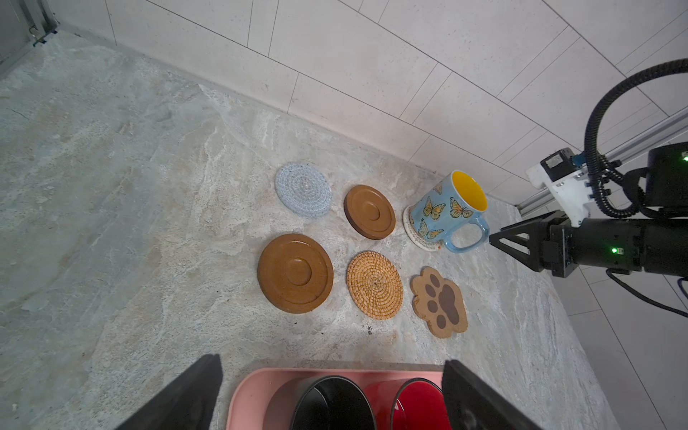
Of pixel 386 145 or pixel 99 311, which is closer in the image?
pixel 99 311

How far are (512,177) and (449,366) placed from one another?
0.808 m

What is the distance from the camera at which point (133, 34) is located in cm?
41.8

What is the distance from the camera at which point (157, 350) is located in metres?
0.251

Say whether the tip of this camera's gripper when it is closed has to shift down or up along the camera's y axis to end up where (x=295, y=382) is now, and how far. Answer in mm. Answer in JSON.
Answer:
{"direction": "down", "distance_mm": 109}

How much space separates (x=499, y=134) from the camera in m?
0.587

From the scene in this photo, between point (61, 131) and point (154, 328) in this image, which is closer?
point (154, 328)

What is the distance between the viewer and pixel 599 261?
293 mm

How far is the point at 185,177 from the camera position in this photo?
0.350 m

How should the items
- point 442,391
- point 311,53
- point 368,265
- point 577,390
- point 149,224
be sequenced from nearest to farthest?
point 442,391 < point 149,224 < point 368,265 < point 311,53 < point 577,390

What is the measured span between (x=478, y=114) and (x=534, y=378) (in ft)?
1.698

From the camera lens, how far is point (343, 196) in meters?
0.467

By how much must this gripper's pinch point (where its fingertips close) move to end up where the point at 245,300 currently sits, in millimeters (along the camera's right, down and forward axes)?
(-111, 35, 215)

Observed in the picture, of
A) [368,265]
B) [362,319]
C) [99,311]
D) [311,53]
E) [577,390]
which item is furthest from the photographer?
[577,390]

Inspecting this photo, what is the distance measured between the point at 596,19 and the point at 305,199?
1.830ft

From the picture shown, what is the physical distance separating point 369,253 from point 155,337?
31.0 centimetres

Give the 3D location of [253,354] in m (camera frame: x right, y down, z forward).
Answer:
(-0.093, 0.139, 0.285)

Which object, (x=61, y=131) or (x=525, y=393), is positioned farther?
(x=525, y=393)

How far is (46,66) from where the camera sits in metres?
0.341

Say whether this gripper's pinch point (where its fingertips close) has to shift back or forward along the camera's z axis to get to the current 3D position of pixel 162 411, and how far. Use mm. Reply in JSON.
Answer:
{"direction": "back", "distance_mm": 30}

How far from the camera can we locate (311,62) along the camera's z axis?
45.8 centimetres

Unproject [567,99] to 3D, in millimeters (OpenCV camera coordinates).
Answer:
(499, -256, 514)

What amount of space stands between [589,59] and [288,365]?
71.6cm

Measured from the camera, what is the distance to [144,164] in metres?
0.335

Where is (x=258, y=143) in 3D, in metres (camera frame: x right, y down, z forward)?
(-0.134, -0.142, 0.437)

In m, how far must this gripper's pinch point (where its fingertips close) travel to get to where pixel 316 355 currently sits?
0.244

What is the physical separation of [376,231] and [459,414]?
14.75 inches
